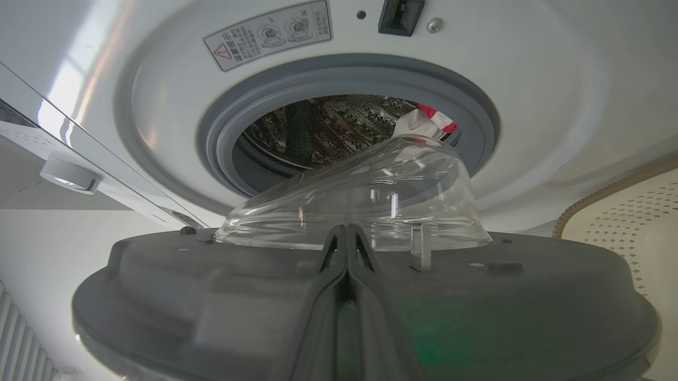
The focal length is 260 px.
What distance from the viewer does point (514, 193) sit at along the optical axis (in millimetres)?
380

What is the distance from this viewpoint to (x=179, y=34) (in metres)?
0.141

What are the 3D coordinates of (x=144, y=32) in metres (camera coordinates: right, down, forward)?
(-0.101, -0.084, 0.133)

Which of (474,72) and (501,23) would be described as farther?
(474,72)

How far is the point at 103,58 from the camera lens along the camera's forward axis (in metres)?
0.146

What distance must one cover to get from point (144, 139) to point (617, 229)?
22.77 inches

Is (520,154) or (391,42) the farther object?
(520,154)

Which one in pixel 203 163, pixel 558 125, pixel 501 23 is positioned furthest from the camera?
pixel 203 163

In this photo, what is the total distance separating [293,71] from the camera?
0.173m

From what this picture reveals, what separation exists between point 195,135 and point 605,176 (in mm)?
464

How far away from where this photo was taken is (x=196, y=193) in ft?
1.124

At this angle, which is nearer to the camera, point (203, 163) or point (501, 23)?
point (501, 23)

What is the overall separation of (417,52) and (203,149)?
211 mm

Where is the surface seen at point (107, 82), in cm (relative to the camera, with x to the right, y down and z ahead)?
(-15.1, -7.1, 16.6)

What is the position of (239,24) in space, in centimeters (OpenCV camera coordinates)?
(-5.3, -9.1, 13.9)

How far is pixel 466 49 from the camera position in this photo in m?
0.157

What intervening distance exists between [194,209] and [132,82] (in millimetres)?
226

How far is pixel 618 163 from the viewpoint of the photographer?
10.70 inches

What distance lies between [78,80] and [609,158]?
47.6 cm

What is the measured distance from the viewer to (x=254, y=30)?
144 millimetres

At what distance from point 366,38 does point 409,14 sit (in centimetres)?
2.6

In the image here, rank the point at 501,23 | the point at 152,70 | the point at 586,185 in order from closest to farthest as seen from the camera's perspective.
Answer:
1. the point at 501,23
2. the point at 152,70
3. the point at 586,185

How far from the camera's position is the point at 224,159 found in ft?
0.882
